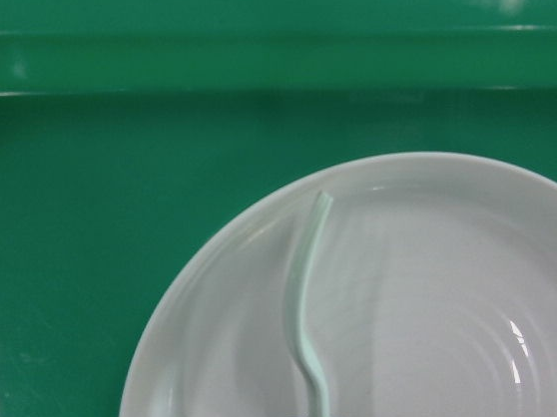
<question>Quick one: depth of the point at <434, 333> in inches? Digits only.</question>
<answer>6.2</answer>
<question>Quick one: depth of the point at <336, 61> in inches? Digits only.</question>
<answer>5.5</answer>
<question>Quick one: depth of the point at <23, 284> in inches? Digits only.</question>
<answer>6.2</answer>
